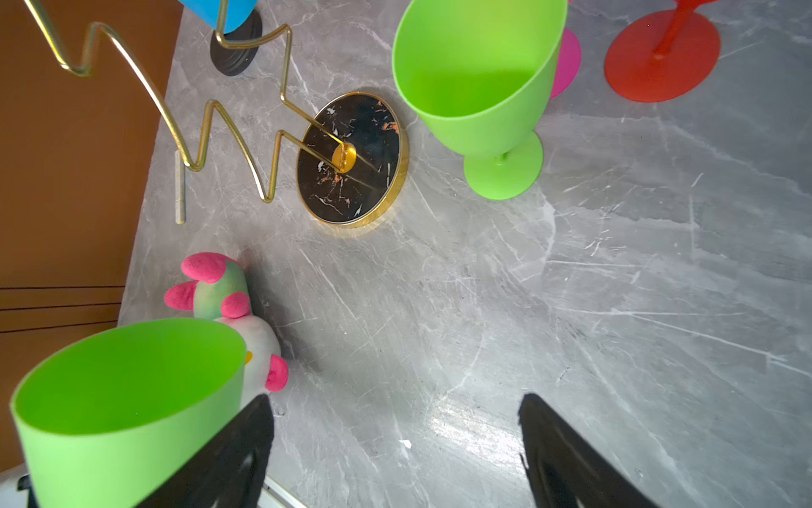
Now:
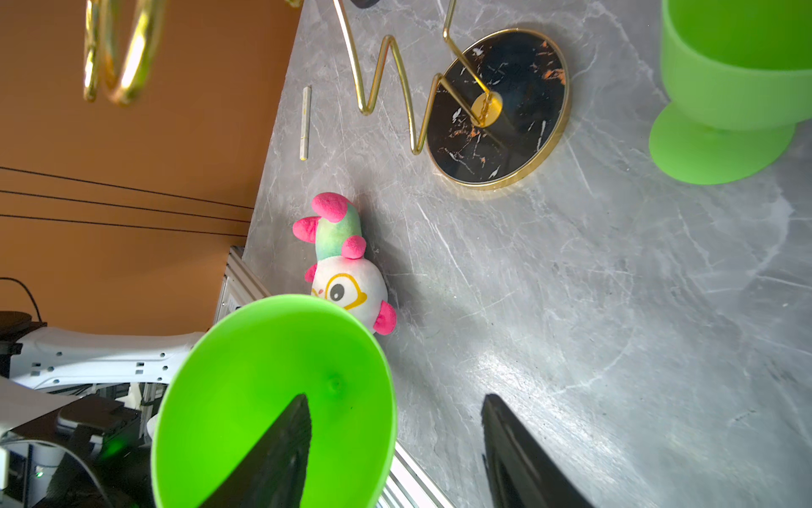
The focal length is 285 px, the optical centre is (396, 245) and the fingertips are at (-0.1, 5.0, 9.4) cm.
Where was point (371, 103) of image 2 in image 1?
[200, 159]
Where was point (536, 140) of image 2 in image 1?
[386, 179]
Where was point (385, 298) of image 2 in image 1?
[276, 352]
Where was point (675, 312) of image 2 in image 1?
[507, 302]
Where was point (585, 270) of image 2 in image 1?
[442, 282]
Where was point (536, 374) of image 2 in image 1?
[423, 388]
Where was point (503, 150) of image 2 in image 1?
[362, 191]
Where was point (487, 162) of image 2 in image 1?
[351, 202]
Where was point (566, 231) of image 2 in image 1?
[423, 252]
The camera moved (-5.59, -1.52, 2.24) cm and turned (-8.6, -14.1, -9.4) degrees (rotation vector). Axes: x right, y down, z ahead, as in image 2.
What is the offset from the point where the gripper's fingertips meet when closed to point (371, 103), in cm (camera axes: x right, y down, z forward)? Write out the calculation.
Match in image 1: (200, 159)
Lens distortion: small
With the camera's turn undone = (200, 159) rotated by (8.6, 14.1, 9.4) degrees = (299, 99)
Shift in x = 299 − 371 = -72 px
Pixels from centre = 299 − 396 = -97 px
Depth = (focal length × move right − pixels from centre × move ahead) / shift = (285 × (-5.59) − (-97) × 2.24) / (-72) = (-1593.15 − (-217.28)) / (-72) = -1375.87 / (-72) = 19.1 cm
Right of the camera ≈ -1.7 cm
Down from the camera ≈ -8.9 cm
From the fingertips = (right, down, depth) − fingertips = (-1.7, -8.9, 19.1) − (-0.1, 5.0, 9.4) = (-1.6, -13.9, 9.7) cm
Between the fingers? no
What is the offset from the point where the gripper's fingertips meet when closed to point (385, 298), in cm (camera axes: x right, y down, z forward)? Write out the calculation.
Match in image 1: (276, 352)
Lens distortion: small
With the camera's turn undone = (276, 352) rotated by (8.6, 14.1, 9.4) degrees = (344, 287)
Shift in x = 344 − 385 = -41 px
Pixels from centre = 344 − 396 = -52 px
Depth = (focal length × move right − pixels from centre × move ahead) / shift = (285 × (-5.59) − (-52) × 2.24) / (-41) = (-1593.15 − (-116.48)) / (-41) = -1476.67 / (-41) = 36.0 cm
Right of the camera ≈ -1.4 cm
Down from the camera ≈ 6.2 cm
From the fingertips = (right, down, depth) − fingertips = (-1.4, 6.2, 36.0) − (-0.1, 5.0, 9.4) = (-1.3, 1.2, 26.6) cm
Between the fingers? no
